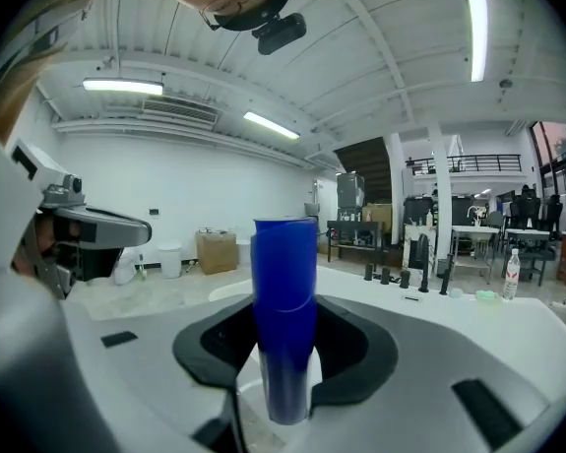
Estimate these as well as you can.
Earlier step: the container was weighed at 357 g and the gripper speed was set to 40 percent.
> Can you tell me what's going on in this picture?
A gripper holds a blue cylindrical object near a white surface in a large white-walled workshop, with boxes, tables and other equipment in the background.
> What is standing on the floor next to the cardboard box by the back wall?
A white bin-like container stands next to it.
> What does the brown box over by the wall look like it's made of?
Cardboard
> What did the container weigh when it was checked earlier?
357 g
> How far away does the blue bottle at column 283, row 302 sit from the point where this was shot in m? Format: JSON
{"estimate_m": 0.07}
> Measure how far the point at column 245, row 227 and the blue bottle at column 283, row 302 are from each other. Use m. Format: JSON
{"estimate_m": 3.59}
